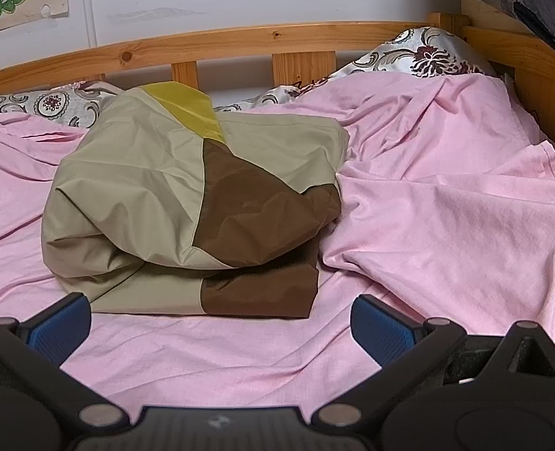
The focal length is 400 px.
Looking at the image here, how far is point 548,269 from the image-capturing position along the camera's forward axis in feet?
0.767

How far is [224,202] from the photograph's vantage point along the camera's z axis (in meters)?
0.336

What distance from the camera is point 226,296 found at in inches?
11.78

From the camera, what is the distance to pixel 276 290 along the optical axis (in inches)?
11.85

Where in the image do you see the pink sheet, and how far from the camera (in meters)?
(464, 213), 0.315 meters

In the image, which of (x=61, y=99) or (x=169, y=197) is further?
(x=61, y=99)

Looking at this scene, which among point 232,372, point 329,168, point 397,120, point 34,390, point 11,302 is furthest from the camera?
point 397,120

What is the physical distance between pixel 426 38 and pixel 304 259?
466mm

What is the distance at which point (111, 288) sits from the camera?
33.5 cm

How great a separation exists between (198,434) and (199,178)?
34.5cm

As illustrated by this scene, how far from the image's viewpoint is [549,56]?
16.67 inches

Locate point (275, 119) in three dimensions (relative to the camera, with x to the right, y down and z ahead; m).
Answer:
(-0.002, -0.131, 0.499)

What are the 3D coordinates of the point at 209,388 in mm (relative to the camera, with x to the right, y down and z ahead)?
(-40, 102, 238)

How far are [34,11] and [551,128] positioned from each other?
971 millimetres

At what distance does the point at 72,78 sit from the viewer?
683 mm

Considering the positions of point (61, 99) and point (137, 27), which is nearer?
point (61, 99)

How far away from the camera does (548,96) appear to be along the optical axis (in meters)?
0.448

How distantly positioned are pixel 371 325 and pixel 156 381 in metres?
0.171
